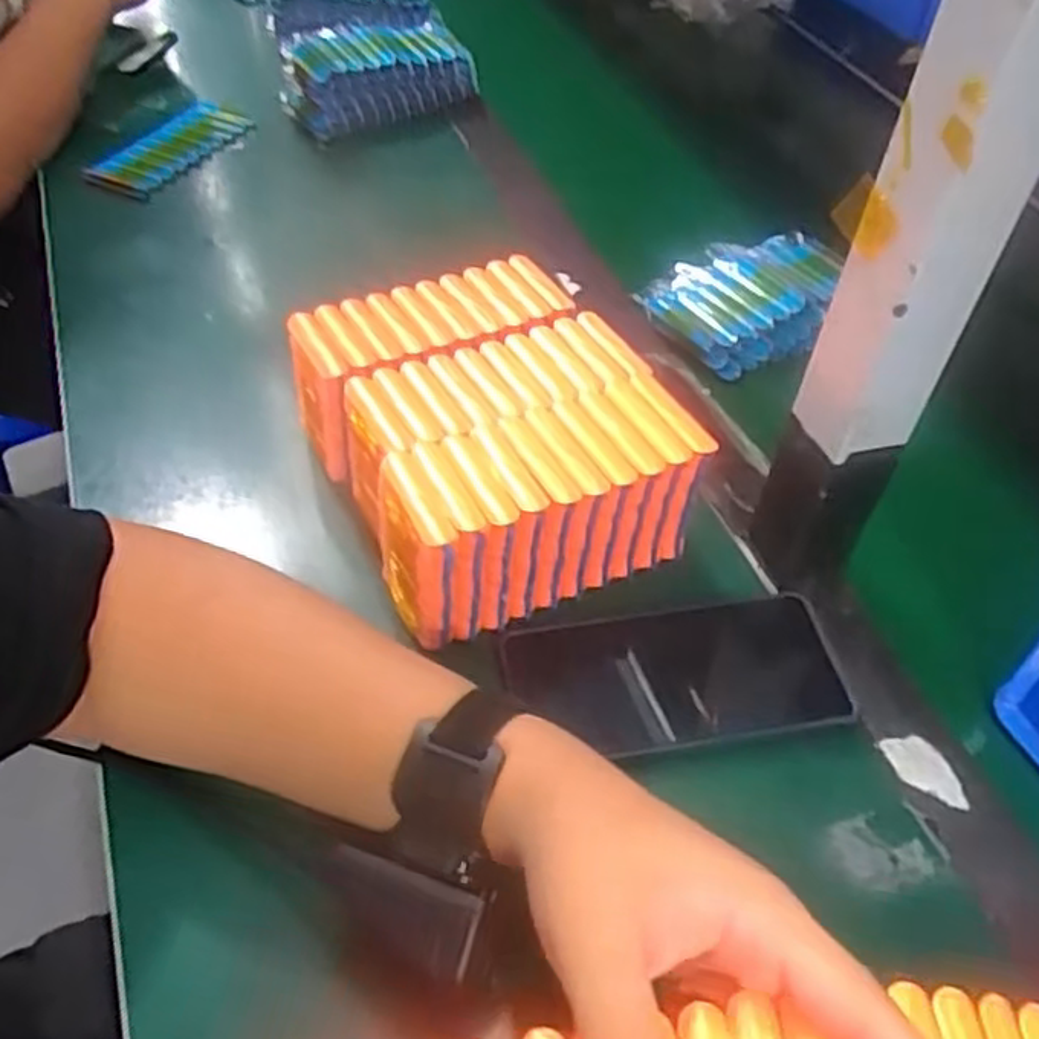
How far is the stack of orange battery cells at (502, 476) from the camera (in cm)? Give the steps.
Opposite edges: (382, 577), (715, 443)
Real span ≈ 19.8 cm
Span in pixels = √((715 - 382)² + (577 - 443)²) = 359 px
Focal length ≈ 970 px
Distance = focal length × real span / span in pixels = 970 × 19.8 / 359 = 53.5 cm
